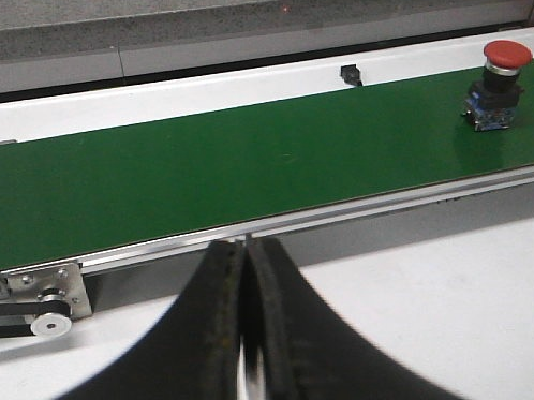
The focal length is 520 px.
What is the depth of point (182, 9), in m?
0.628
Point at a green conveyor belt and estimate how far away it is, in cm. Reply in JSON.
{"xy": [8, 206], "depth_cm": 42.4}
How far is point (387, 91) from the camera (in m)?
0.528
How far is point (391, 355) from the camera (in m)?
0.384
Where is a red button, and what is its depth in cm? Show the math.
Pixel: (505, 54)
Endpoints: (485, 54), (531, 54)
Span in pixels = 531 - 485 = 46 px
Actual span ≈ 3.7 cm
Depth = focal length * actual span / span in pixels = 520 * 3.7 / 46 = 41.8 cm
